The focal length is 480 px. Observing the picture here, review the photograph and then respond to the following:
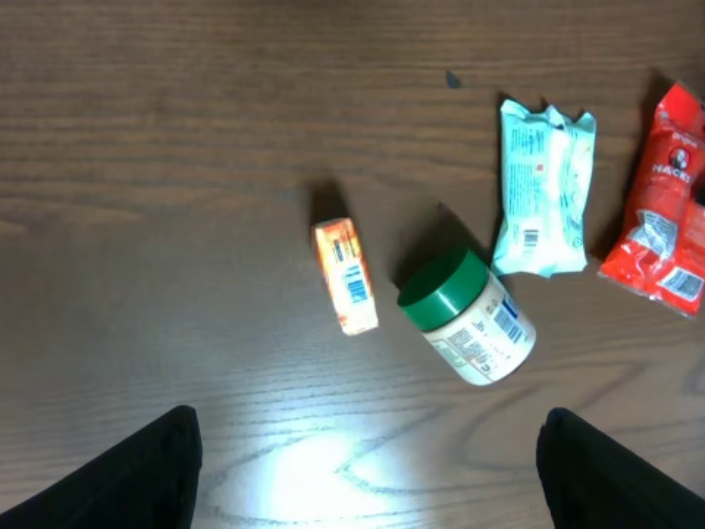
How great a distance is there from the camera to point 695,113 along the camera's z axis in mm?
381

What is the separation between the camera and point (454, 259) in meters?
0.330

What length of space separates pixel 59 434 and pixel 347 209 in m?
0.258

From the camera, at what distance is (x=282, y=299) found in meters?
0.356

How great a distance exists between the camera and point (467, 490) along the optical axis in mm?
402

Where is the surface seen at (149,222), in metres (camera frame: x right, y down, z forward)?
(-0.140, -0.029, 0.333)

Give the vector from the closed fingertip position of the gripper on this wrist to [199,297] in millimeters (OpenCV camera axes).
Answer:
(-111, -10, 250)

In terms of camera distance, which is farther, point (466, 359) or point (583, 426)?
point (466, 359)

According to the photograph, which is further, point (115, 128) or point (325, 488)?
point (325, 488)

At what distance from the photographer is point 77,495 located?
0.206ft

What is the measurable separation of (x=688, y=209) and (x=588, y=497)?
1.280 ft

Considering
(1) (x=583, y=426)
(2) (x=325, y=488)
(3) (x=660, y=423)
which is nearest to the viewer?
(1) (x=583, y=426)

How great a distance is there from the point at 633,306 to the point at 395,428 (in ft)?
0.776

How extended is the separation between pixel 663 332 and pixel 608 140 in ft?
0.598

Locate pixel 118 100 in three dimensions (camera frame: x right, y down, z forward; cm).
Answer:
(-15.7, -11.0, 32.2)

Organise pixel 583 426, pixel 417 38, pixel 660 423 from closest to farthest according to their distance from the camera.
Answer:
pixel 583 426 < pixel 417 38 < pixel 660 423

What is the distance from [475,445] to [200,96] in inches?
13.65

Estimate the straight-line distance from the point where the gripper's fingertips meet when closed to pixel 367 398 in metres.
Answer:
0.291

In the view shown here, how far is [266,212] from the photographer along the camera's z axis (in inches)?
13.68

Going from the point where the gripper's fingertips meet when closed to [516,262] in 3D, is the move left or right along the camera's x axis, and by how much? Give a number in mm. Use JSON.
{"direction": "right", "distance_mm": 127}

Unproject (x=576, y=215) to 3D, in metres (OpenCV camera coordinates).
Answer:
(0.181, -0.040, 0.380)

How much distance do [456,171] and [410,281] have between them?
9.4 centimetres

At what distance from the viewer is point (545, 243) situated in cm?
36.6

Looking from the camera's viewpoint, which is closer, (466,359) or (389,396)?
(466,359)

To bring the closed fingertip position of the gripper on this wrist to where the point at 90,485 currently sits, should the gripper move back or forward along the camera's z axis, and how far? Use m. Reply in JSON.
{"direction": "back", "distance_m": 0.030}

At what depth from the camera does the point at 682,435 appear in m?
0.439

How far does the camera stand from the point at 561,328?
40.2 centimetres
